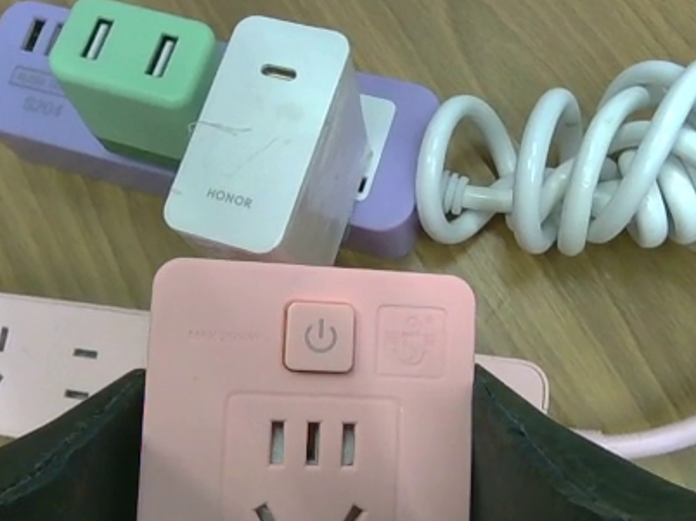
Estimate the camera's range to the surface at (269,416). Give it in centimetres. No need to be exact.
12 cm
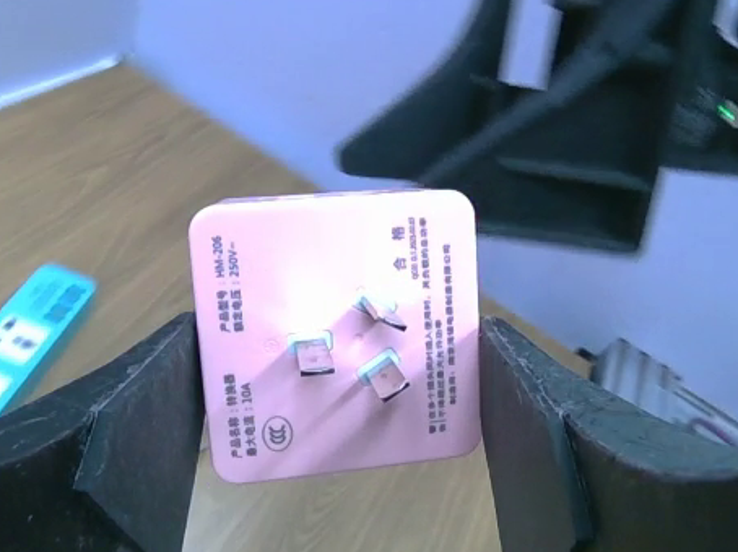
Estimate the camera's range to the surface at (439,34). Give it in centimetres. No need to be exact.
68 cm
